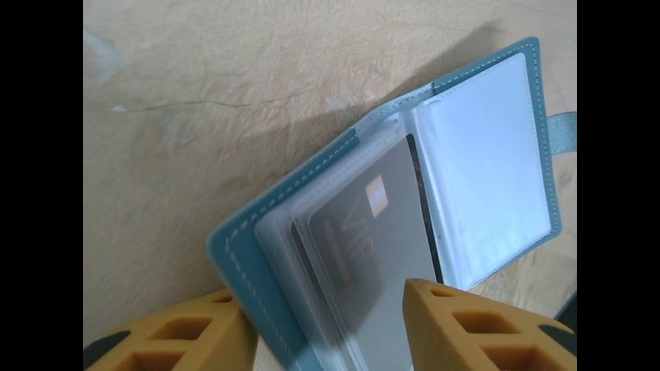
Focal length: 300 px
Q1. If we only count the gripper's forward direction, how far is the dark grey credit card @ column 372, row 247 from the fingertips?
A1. ~0.8 cm

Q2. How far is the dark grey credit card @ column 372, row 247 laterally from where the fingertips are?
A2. right by 1.4 cm

